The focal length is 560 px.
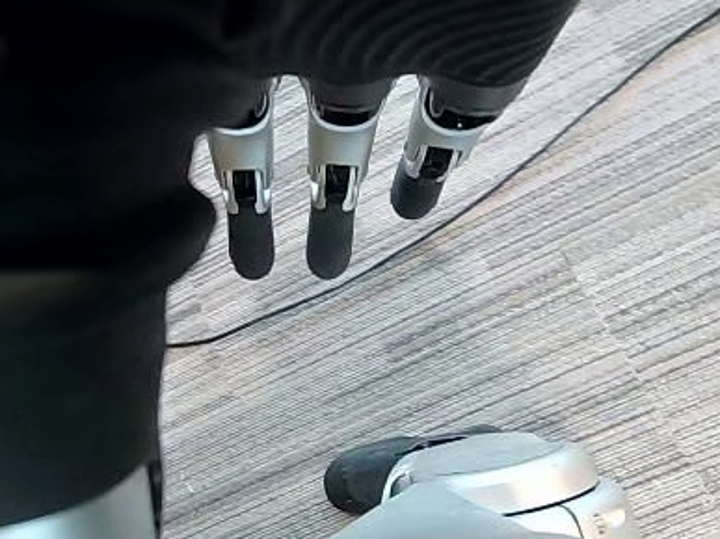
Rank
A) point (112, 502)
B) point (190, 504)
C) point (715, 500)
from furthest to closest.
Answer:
point (190, 504)
point (715, 500)
point (112, 502)

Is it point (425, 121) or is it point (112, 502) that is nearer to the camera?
point (112, 502)

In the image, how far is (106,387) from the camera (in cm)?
5.2

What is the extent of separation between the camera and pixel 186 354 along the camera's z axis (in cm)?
60.2

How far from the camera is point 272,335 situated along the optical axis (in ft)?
1.944

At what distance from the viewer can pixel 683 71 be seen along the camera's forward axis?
23.32 inches

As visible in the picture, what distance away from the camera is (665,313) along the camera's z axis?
541 mm

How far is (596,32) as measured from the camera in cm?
61.7

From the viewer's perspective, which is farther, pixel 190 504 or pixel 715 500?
pixel 190 504

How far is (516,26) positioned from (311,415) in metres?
0.518

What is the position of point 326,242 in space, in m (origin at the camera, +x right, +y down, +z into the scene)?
(-0.012, -0.009, 0.195)

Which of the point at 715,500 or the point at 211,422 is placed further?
the point at 211,422

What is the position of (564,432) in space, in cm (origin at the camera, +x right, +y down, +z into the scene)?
(18.4, 14.9, 52.9)

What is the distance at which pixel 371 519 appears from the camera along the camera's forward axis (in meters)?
0.190

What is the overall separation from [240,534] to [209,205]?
572mm

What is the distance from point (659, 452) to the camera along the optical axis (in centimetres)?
51.5

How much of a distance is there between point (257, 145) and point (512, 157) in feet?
1.663

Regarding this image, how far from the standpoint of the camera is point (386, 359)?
1.866 feet

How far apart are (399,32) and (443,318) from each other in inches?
19.57

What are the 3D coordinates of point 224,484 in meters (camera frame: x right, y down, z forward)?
(-0.141, 0.224, 0.563)

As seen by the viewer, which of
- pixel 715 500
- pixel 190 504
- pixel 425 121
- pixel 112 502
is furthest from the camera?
pixel 190 504

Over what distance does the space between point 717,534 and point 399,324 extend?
1.036 feet

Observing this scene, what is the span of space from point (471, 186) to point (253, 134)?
1.618ft
